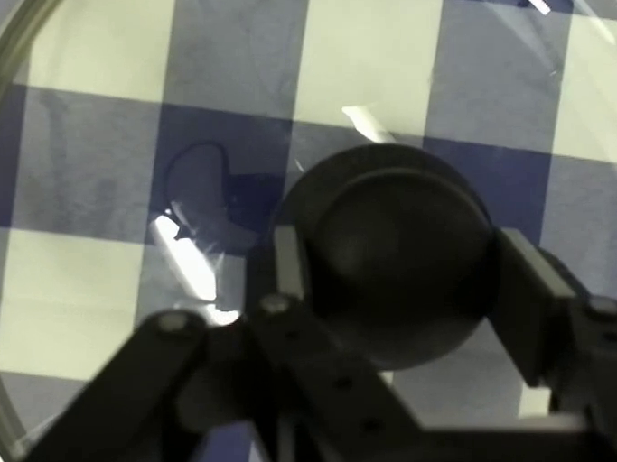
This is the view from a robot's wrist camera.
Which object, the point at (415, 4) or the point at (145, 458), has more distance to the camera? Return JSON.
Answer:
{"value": "point at (415, 4)"}
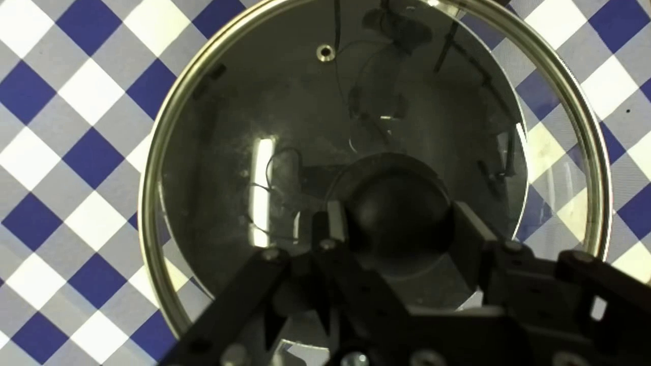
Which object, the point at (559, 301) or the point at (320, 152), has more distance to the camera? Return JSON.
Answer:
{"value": "point at (320, 152)"}
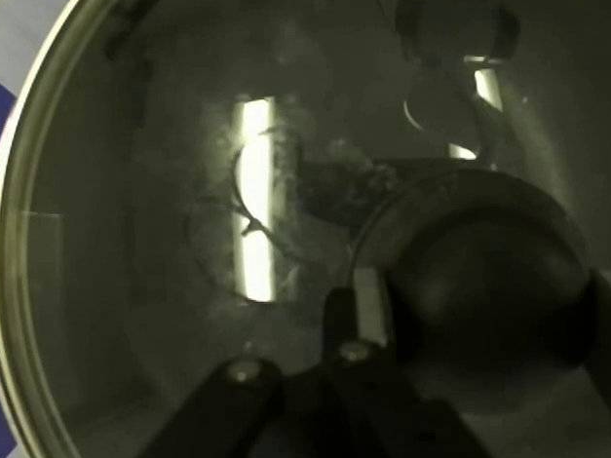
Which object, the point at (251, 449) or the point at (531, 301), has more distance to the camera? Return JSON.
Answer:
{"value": "point at (531, 301)"}
